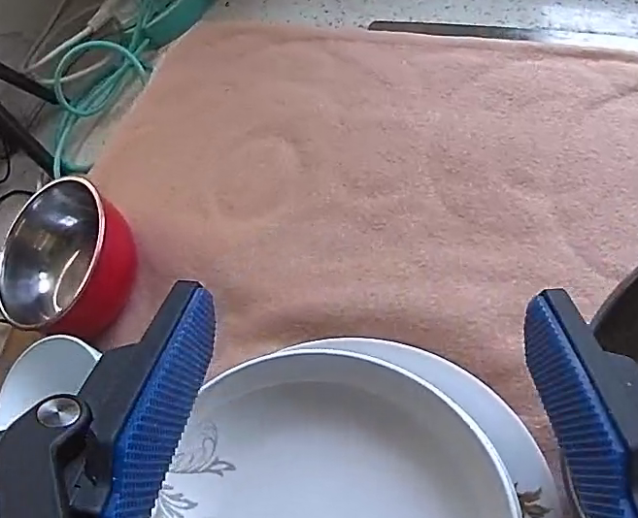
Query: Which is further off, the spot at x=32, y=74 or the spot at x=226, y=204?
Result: The spot at x=32, y=74.
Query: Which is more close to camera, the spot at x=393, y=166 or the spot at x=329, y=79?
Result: The spot at x=393, y=166.
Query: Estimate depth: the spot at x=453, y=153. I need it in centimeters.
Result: 33.5 cm.
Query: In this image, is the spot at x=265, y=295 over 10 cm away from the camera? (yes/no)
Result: Yes.
